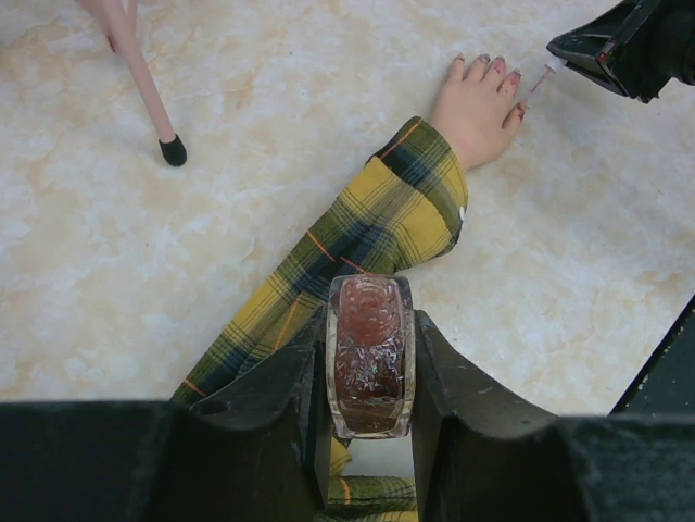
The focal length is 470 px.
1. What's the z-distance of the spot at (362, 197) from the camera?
14.8 inches
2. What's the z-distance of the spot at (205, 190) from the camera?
16.7 inches
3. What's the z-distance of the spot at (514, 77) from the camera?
19.0 inches
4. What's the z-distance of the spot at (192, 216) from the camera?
16.3 inches
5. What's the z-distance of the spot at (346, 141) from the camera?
18.1 inches
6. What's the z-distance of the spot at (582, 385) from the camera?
15.3 inches
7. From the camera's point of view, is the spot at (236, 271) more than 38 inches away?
no
